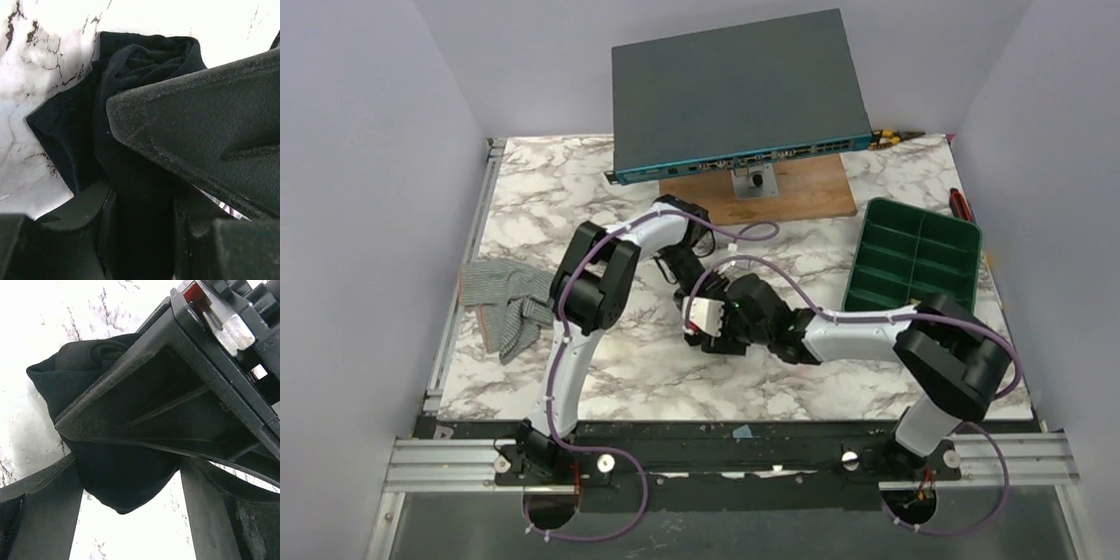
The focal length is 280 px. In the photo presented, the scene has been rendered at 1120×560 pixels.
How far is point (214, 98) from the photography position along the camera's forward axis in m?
0.071

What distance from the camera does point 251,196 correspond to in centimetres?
7.5

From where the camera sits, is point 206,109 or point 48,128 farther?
point 48,128

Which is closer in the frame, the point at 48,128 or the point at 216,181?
the point at 216,181

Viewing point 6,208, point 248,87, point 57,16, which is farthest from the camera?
point 6,208

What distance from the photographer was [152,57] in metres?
0.105

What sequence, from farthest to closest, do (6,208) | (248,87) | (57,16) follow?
(6,208) → (57,16) → (248,87)

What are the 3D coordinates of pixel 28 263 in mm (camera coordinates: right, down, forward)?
(-15, 17, 39)

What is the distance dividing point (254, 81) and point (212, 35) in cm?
11.0

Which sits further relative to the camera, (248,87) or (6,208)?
(6,208)

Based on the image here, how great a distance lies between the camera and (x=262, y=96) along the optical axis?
68 mm

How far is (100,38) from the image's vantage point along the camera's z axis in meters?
0.105

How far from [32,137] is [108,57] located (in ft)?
0.139

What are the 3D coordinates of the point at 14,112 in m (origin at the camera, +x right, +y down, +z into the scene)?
(-0.042, -0.009, 0.096)

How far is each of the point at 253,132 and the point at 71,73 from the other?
6.9cm

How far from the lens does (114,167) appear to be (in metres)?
0.102

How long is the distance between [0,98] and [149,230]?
70 mm

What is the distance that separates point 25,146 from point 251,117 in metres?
0.081

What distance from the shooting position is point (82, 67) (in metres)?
0.107

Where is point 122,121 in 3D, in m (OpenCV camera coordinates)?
(-0.005, -0.006, 0.085)

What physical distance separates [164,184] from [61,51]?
5.9 centimetres

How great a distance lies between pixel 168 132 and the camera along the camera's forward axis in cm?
7.9

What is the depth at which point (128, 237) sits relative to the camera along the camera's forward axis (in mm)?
109
